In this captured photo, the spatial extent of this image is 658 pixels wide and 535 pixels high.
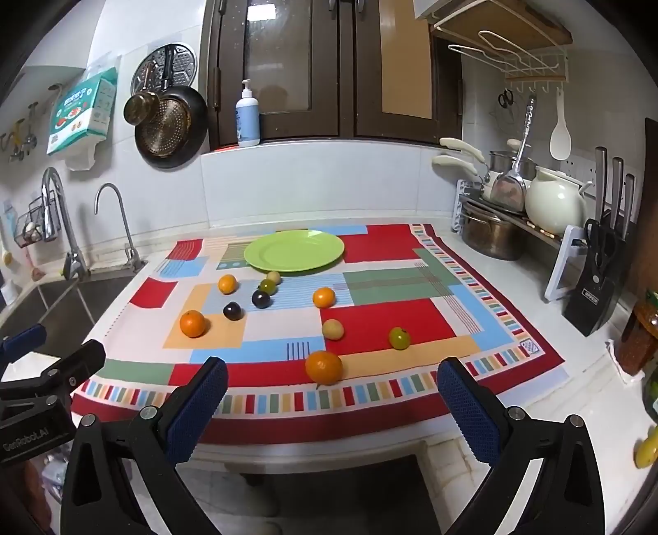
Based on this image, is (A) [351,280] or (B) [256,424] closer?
(B) [256,424]

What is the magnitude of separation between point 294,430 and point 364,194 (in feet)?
1.945

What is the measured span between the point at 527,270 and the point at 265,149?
0.735 metres

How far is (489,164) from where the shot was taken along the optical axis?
60.8 cm

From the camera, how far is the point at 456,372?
0.088 m

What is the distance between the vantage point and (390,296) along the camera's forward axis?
0.420 meters

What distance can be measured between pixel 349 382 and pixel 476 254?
50.1 centimetres

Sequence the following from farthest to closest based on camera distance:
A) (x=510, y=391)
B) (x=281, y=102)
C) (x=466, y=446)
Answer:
1. (x=281, y=102)
2. (x=510, y=391)
3. (x=466, y=446)

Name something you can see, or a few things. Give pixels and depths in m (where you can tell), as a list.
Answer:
- patchwork cloth (378,321): 0.364 m
- white kettle (553,201)
- knife block (594,287)
- empty green plate (294,250): 0.571 m

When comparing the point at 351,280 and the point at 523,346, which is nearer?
the point at 523,346

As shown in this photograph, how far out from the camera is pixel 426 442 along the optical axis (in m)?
0.199

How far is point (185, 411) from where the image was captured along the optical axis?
6.5 cm

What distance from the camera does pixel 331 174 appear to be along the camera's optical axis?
0.612 meters

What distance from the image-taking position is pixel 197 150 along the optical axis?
1.672 feet

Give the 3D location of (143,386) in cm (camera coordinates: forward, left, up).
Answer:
(23.9, 24.5, -13.3)

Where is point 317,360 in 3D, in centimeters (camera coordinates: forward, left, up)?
(26.0, 1.6, -8.2)

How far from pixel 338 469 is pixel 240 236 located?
0.591 m

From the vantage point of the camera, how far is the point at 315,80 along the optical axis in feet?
1.718
